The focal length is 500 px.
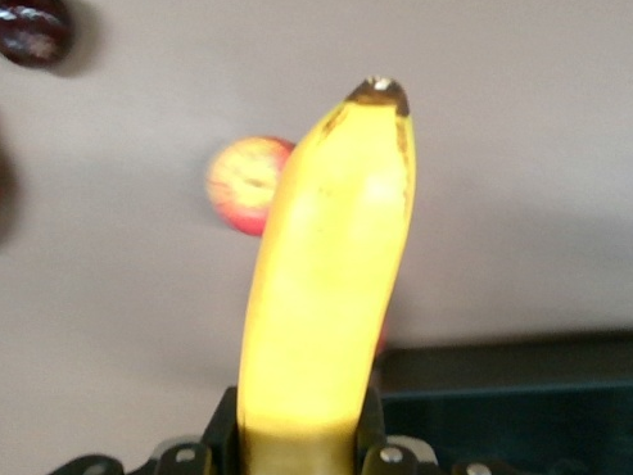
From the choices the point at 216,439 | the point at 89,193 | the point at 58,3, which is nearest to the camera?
the point at 216,439

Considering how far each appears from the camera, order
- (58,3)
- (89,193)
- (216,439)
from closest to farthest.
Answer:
1. (216,439)
2. (58,3)
3. (89,193)

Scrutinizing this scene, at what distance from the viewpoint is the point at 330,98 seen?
0.379 m

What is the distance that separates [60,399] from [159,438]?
94 millimetres

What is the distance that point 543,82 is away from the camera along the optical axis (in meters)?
0.360

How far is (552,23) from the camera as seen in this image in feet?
1.163

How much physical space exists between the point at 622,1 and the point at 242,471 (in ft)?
1.291

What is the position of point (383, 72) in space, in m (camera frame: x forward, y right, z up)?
(0.372, 0.050, 0.123)

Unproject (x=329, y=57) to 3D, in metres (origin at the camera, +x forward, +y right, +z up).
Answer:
(0.375, 0.010, 0.135)

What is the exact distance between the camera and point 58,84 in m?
0.400

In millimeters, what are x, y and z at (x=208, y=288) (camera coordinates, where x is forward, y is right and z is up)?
(408, -88, -41)

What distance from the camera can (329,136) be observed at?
13.1 cm

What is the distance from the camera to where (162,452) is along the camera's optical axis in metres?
0.121

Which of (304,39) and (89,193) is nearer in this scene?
(304,39)

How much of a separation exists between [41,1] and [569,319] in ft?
1.479

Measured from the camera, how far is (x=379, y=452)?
0.387 feet

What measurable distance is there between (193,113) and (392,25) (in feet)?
0.542

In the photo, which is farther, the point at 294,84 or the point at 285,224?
the point at 294,84

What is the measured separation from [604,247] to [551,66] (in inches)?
5.57

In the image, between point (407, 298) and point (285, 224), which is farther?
point (407, 298)

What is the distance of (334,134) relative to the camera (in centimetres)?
13.0

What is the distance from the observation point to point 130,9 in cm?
38.6

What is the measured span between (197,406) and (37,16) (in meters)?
0.320
